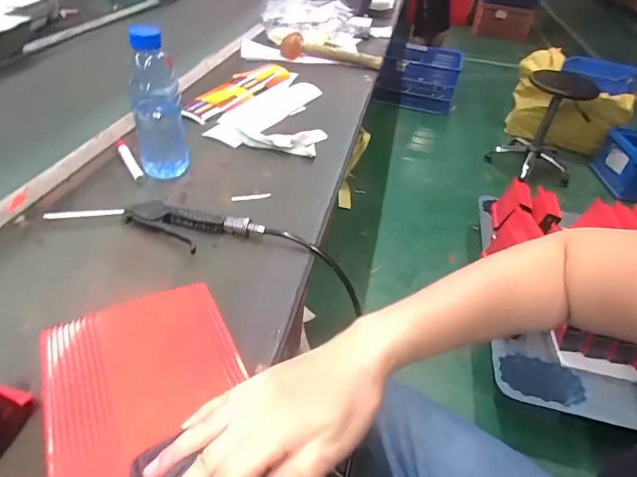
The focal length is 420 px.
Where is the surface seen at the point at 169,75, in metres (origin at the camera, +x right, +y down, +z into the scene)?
(-0.202, -0.222, 0.569)

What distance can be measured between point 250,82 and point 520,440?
1.119m

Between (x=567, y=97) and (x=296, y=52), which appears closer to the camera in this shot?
(x=296, y=52)

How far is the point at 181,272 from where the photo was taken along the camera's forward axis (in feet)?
1.660

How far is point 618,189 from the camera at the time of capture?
1981 mm

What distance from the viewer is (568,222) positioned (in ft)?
4.937

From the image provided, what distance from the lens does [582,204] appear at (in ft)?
6.616

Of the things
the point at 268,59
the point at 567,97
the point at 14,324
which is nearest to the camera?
the point at 14,324

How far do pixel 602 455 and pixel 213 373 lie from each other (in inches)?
43.92

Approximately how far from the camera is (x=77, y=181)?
611 millimetres

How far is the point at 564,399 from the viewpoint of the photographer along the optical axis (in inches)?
43.21

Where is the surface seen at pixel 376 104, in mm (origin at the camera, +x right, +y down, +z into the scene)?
(338, -788, 2451)

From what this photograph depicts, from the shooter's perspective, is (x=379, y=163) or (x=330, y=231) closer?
(x=330, y=231)

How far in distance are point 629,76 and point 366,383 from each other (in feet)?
8.059

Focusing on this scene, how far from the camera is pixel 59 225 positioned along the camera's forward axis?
1.799ft

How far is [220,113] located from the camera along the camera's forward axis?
824 millimetres

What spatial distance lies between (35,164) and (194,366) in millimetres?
908

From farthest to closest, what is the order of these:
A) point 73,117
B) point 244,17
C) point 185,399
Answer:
point 244,17
point 73,117
point 185,399

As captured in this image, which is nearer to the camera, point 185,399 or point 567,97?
point 185,399

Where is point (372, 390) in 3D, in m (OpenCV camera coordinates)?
(0.036, 0.102, 0.281)

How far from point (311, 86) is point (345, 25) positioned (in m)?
0.423

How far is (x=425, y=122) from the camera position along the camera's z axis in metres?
2.436

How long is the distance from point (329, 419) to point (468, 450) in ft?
1.202
